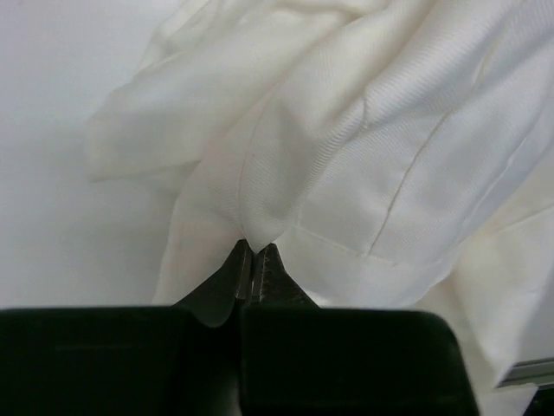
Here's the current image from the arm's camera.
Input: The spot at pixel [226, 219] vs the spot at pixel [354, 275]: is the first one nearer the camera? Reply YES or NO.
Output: YES
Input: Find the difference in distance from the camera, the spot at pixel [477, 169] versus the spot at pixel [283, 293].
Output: 10.3 cm
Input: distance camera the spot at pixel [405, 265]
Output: 20.0 cm
